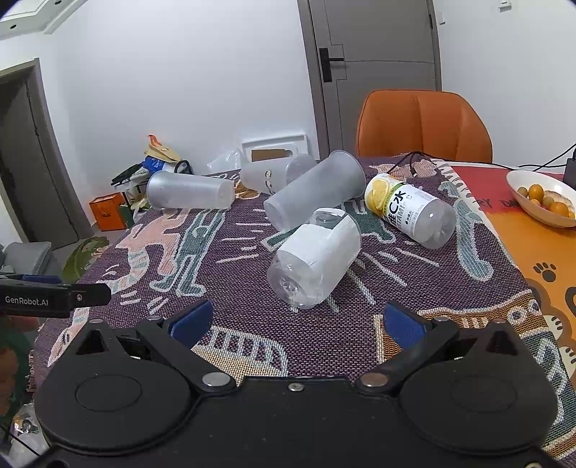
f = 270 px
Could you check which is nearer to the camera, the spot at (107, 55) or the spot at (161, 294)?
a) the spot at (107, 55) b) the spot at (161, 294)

b

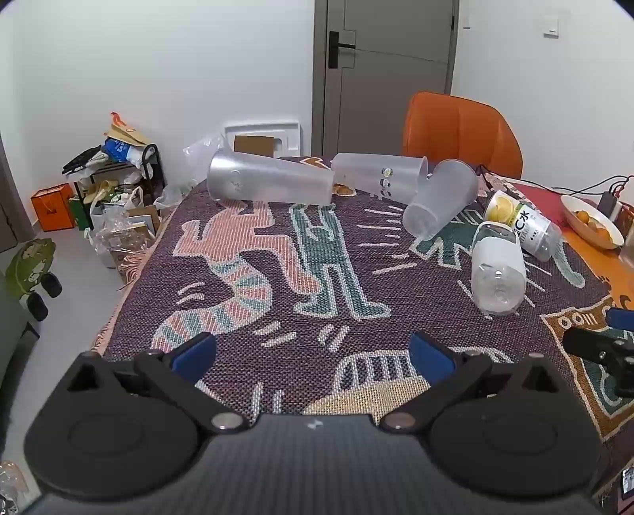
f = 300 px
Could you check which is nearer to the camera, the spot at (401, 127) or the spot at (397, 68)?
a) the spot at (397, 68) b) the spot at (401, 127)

a

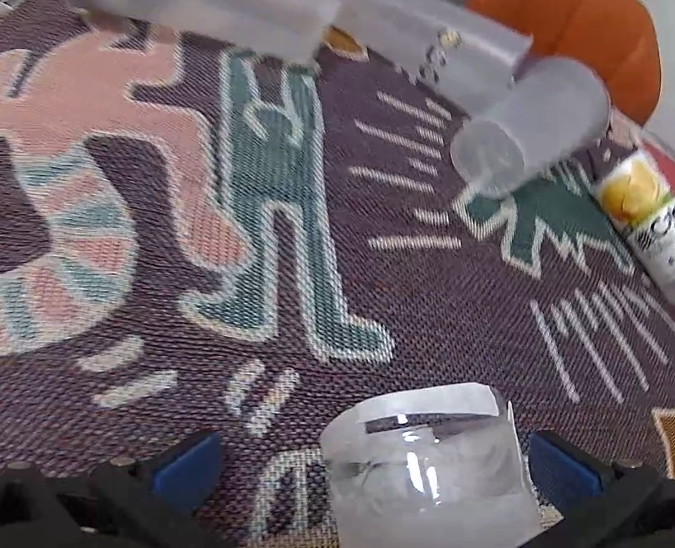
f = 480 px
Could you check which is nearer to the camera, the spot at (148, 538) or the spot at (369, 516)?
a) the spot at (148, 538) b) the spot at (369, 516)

a

